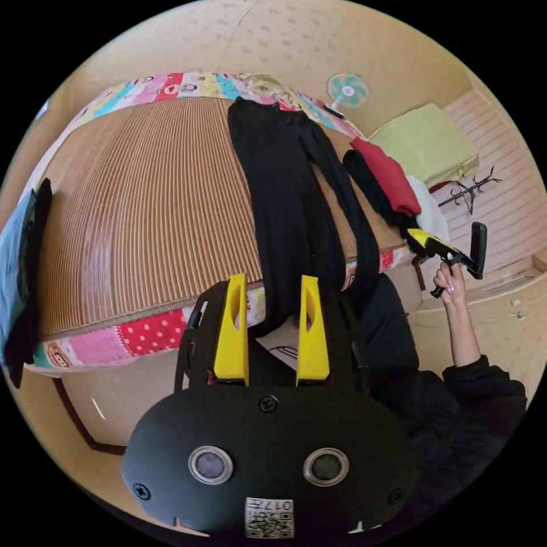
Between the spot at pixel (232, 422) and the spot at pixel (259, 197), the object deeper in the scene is the spot at pixel (259, 197).
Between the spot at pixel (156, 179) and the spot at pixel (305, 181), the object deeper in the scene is the spot at pixel (305, 181).
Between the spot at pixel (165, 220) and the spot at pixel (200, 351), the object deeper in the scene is the spot at pixel (165, 220).
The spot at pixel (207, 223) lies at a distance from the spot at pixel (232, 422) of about 28.2 cm.
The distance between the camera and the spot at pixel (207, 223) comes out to 25.7 cm.
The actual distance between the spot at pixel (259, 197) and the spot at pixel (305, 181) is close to 12.9 cm.
